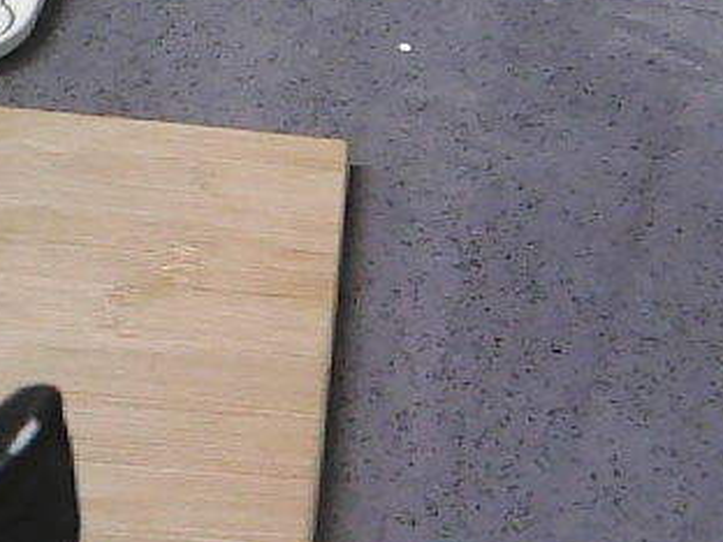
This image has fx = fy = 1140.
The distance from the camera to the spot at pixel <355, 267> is 416mm.
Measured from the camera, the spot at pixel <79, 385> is 352mm away.
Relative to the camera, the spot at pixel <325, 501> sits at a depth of 349mm.
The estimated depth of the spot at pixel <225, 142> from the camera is 433mm.
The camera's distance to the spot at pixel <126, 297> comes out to 377mm.
